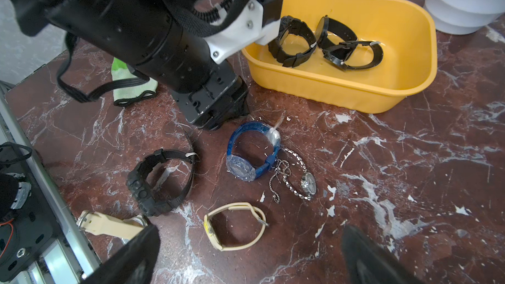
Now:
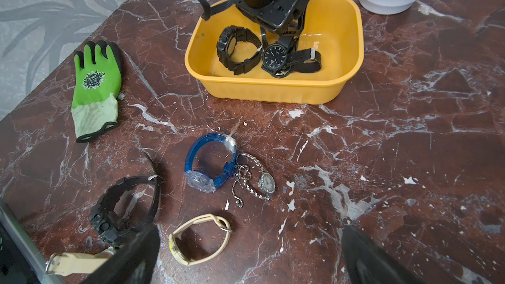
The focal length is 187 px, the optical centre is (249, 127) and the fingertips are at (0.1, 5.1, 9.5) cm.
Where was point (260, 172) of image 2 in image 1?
[302, 170]
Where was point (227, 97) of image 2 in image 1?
[272, 87]
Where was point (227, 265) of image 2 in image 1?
[258, 258]
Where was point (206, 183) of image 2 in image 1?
[249, 171]
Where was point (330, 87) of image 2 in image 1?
[392, 97]
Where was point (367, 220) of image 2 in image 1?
[412, 242]
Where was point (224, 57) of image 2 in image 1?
[277, 47]
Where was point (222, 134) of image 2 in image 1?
[265, 124]
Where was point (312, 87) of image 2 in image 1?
[374, 93]
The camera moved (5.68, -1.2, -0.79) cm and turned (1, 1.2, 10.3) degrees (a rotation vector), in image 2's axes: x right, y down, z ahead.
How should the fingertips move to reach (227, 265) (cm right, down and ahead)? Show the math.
Same point in image 1: (258, 258)
Lens distortion: small
Corrected for the turn = (258, 258) rotated by (-1, -1.2, -10.3) degrees = (278, 259)
Shift in x = 278 - 227 = 51 px
Pixels from centre = 278 - 249 = 29 px
Depth = (focal length * move right - pixels from centre * move ahead) / shift = (187 * 5.68 - 29 * (-0.79)) / 51 = (1062.16 - (-22.91)) / 51 = 1085.07 / 51 = 21.3 cm
Right of the camera: about -2.5 cm
Down from the camera: about 14.8 cm
Offset = (right, down, depth) - fingertips = (-2.5, 14.8, 21.3) - (0.1, 5.1, 9.5) = (-2.6, 9.7, 11.8) cm
Between the fingers? no
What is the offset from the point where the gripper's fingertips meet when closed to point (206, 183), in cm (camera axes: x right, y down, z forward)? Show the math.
Same point in image 1: (249, 171)
Lens distortion: small
Corrected for the turn = (249, 171) rotated by (-1, -1.2, -10.3) degrees = (253, 174)
Shift in x = 253 - 206 = 47 px
Pixels from centre = 253 - 249 = 4 px
Depth = (focal length * move right - pixels from centre * move ahead) / shift = (187 * 5.68 - 4 * (-0.79)) / 47 = (1062.16 - (-3.16)) / 47 = 1065.32 / 47 = 22.7 cm
Right of the camera: about -5.1 cm
Down from the camera: about 6.3 cm
Offset = (right, down, depth) - fingertips = (-5.1, 6.3, 22.7) - (0.1, 5.1, 9.5) = (-5.2, 1.2, 13.2) cm
Between the fingers? no
